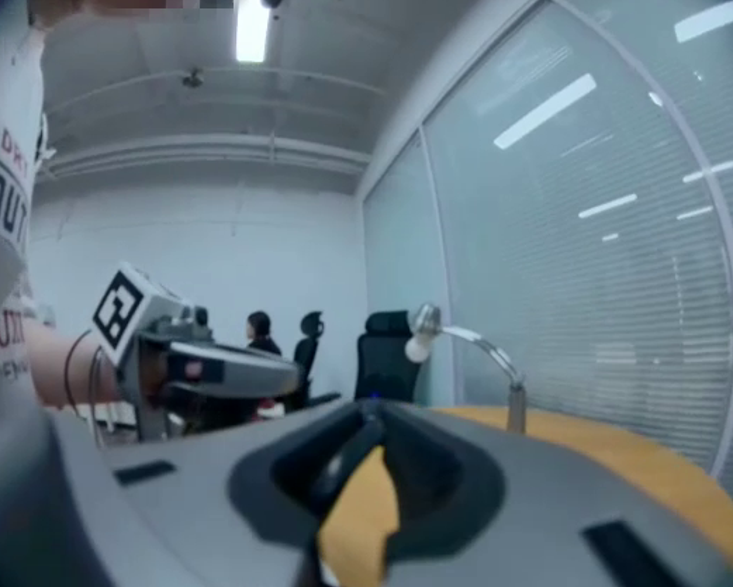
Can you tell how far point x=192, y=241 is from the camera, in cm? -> 179.6 cm
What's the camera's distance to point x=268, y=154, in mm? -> 1777 mm
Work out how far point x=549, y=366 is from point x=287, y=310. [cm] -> 195.9 cm
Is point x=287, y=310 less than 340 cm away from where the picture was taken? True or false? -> true
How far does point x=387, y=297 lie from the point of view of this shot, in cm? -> 170.0 cm
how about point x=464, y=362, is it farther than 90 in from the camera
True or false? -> false
